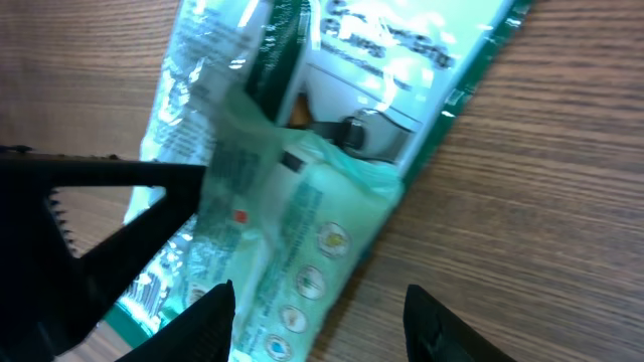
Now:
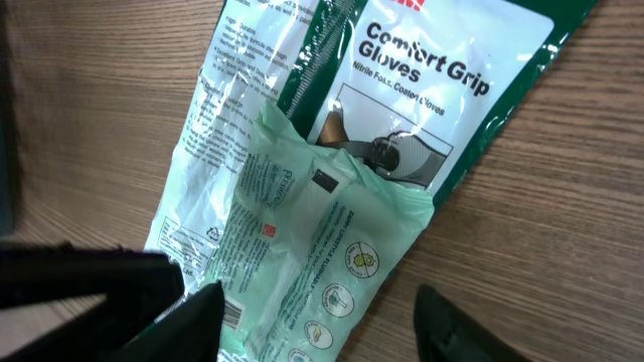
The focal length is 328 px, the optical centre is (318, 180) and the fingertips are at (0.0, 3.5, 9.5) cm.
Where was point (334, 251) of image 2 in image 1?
[305, 233]
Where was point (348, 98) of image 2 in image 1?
[314, 78]
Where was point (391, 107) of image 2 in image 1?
[357, 85]
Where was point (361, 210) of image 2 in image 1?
[330, 190]
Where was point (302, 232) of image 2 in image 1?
[272, 216]
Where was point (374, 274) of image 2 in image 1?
[346, 253]
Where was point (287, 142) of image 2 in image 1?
[254, 126]
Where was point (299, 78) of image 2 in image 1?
[263, 61]
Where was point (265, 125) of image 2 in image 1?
[232, 110]
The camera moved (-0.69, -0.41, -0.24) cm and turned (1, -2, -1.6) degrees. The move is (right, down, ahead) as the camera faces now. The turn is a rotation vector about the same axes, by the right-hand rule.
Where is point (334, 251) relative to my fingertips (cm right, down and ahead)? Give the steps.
Match in image 1: (305, 233)
Lens distortion: small
Without the rotation = (305, 233) rotated by (-1, 2, 1.6) degrees = (315, 239)
Parallax in x = 315 − 334 = -19 px
Pixels from centre = 315 − 318 = -3 px
Depth = (focal length × move right − pixels from centre × move ahead) ÷ parallax = (328 × (-0.69) − (-3) × (-0.24)) ÷ (-19) = (-226.32 − 0.72) ÷ (-19) = -227.04 ÷ (-19) = 11.9 cm
Right of the camera = (x − centre x) × depth ÷ focal length = (334 − 318) × 11.9 ÷ 328 = 0.6 cm
Down from the camera = (y − centre y) × depth ÷ focal length = (251 − 180) × 11.9 ÷ 328 = 2.6 cm
Offset = (right, down, depth) − fingertips = (0.6, 2.6, 11.9) − (0.0, 3.5, 9.5) = (0.6, -0.9, 2.4) cm
Would the fingertips close on that exact spot? no
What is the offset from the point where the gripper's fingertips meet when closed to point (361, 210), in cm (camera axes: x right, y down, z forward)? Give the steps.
Match in image 1: (330, 190)
Lens distortion: small
Without the rotation = (330, 190) rotated by (-1, 2, 1.6) degrees = (341, 196)
Parallax in x = 341 − 361 = -20 px
Pixels from centre = 341 − 318 = 23 px
Depth = (focal length × move right − pixels from centre × move ahead) ÷ parallax = (328 × (-0.69) − 23 × (-0.24)) ÷ (-20) = (-226.32 − (-5.52)) ÷ (-20) = -220.8 ÷ (-20) = 11.0 cm
Right of the camera = (x − centre x) × depth ÷ focal length = (361 − 318) × 11.0 ÷ 328 = 1.4 cm
Down from the camera = (y − centre y) × depth ÷ focal length = (210 − 180) × 11.0 ÷ 328 = 1.0 cm
Offset = (right, down, depth) − fingertips = (1.4, 1.0, 11.0) − (0.0, 3.5, 9.5) = (1.4, -2.5, 1.5) cm
Would the fingertips close on that exact spot? no
